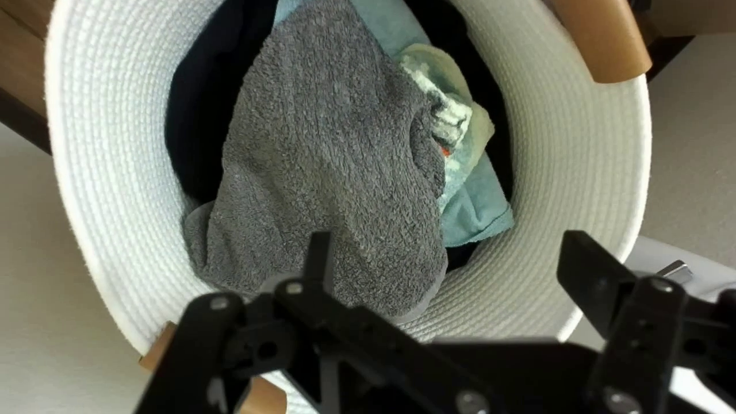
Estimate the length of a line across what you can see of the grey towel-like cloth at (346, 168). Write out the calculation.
Physical span ≈ 17.6 cm
Endpoints: (231, 121), (436, 206)
Span in pixels = √((436 - 231)² + (206 - 121)²) = 222 px
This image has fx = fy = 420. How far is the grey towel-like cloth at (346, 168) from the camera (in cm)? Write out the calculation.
Distance from the camera = focal length × physical span / span in pixels = 420 × 17.6 / 222 = 33.3 cm
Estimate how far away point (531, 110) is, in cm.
41.1
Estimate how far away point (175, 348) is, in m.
0.092
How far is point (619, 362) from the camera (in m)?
0.080
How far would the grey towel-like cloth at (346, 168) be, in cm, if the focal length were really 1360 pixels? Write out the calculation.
Distance from the camera = focal length × physical span / span in pixels = 1360 × 17.6 / 222 = 107.8 cm
